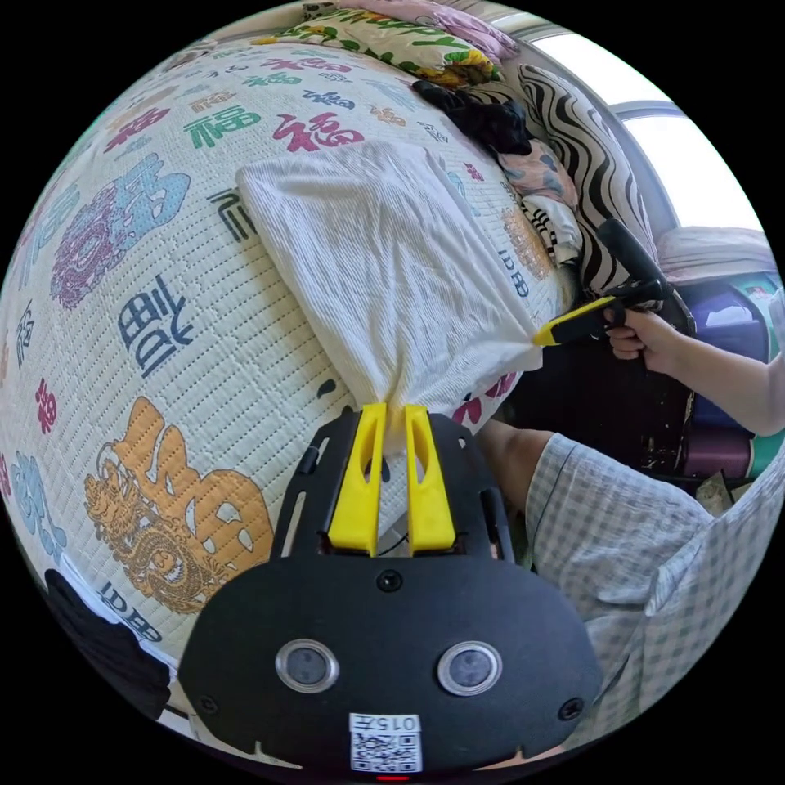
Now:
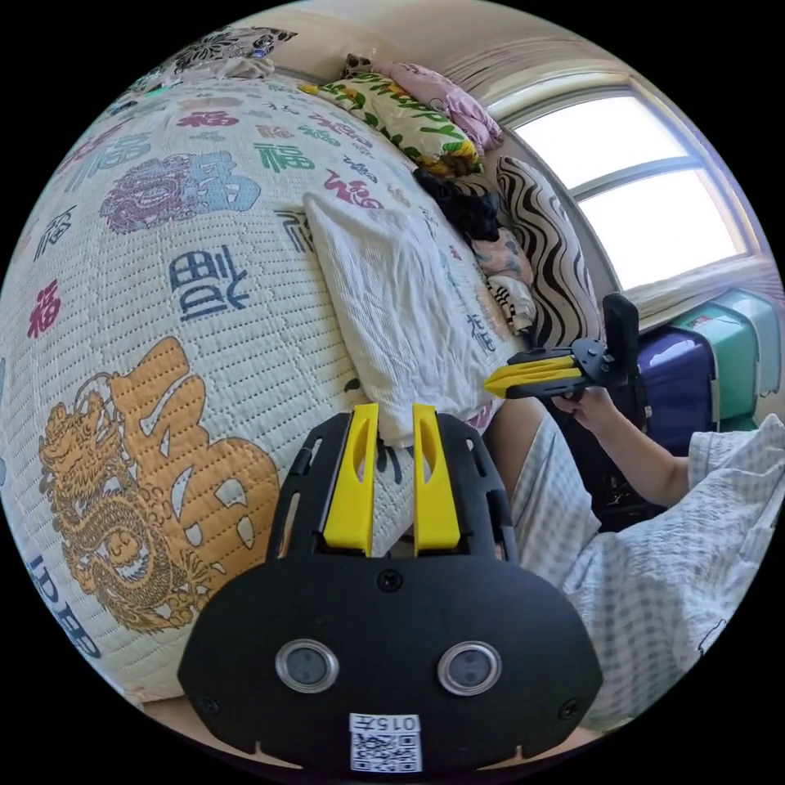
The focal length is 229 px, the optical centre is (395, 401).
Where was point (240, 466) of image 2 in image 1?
[229, 491]
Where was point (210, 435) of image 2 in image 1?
[199, 472]
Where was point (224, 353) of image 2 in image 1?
[187, 396]
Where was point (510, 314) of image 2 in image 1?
[551, 243]
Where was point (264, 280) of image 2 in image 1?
[204, 298]
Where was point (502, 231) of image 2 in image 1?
[535, 142]
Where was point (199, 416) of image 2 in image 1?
[185, 459]
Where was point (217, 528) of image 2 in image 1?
[224, 539]
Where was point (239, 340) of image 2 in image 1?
[197, 377]
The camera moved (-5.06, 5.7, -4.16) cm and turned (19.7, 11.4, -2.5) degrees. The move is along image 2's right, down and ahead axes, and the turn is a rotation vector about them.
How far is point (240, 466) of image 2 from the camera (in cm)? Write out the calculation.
In image 1: (229, 491)
Lens distortion: too large to triangulate
Depth ≈ 12.0 cm
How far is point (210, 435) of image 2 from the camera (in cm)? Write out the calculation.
In image 1: (199, 472)
Lens distortion: too large to triangulate
Depth ≈ 11.2 cm
